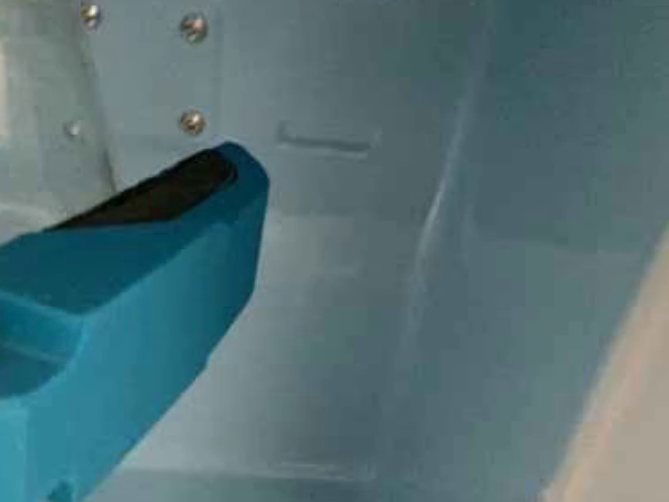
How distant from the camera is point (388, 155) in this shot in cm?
25.5

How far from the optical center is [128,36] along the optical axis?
0.232m

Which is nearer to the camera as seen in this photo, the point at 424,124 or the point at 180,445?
the point at 424,124

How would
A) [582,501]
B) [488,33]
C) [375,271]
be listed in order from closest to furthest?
1. [582,501]
2. [488,33]
3. [375,271]

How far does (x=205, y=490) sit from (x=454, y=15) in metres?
0.211

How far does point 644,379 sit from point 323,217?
0.506ft

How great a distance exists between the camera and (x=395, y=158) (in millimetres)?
255

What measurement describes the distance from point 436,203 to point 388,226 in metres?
0.019

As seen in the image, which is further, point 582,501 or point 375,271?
point 375,271

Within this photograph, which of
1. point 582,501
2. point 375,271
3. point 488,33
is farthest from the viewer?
point 375,271

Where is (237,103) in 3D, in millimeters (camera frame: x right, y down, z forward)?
(-30, -46, 244)

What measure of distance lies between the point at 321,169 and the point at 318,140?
10 millimetres

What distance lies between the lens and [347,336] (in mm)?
295

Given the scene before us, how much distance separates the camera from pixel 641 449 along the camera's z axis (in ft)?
0.408

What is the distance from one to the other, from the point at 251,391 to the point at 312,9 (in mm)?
152

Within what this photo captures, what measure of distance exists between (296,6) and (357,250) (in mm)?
87

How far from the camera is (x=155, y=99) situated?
24.3cm

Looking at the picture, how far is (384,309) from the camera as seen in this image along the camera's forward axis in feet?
0.945

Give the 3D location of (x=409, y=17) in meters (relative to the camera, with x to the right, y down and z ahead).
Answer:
(0.022, -0.069, 0.231)

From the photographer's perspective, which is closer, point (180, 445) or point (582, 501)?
point (582, 501)

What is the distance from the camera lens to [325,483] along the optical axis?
331 millimetres

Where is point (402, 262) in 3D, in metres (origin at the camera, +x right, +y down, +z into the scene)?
(0.024, 0.004, 0.277)

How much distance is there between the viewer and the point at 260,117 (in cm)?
24.7
